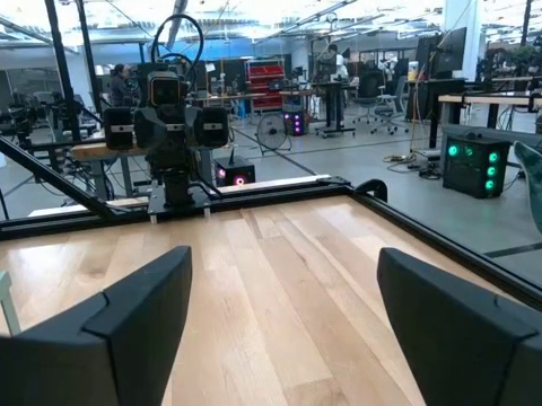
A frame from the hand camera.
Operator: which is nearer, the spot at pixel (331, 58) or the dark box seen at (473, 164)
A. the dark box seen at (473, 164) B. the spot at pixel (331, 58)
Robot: A
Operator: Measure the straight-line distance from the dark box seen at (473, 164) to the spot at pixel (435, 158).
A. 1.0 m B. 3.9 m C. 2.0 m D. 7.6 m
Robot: A
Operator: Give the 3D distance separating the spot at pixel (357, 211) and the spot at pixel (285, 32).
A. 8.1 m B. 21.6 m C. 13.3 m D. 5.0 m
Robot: D
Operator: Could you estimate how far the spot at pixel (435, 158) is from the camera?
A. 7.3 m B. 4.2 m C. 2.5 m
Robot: B
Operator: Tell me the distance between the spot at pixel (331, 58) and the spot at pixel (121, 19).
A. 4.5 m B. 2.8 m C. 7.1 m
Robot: B
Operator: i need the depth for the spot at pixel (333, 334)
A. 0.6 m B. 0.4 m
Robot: B
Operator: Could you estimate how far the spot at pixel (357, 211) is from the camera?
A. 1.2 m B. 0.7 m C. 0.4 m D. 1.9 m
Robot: B
